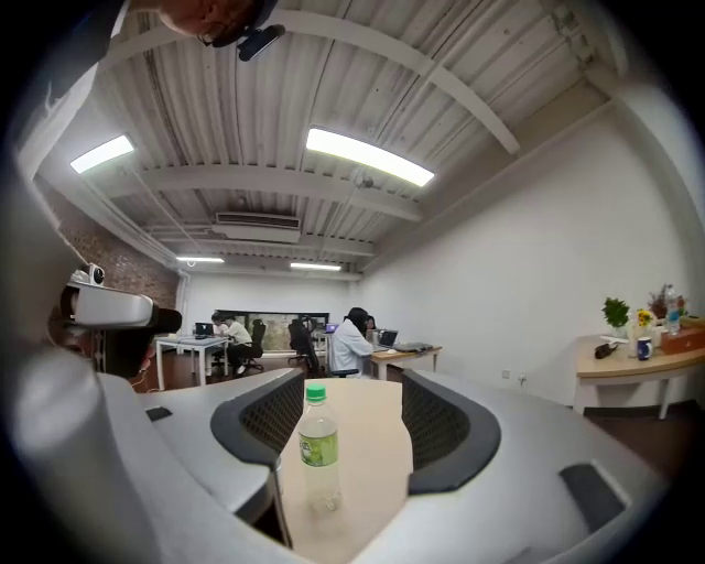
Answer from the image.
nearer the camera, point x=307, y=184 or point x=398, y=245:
point x=307, y=184
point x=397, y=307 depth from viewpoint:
3.3 metres
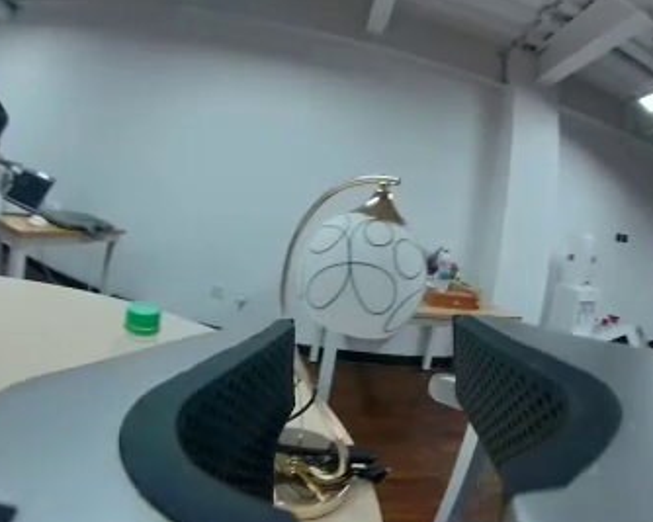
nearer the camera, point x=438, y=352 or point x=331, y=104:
point x=331, y=104
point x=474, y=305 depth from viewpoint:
1.5 metres
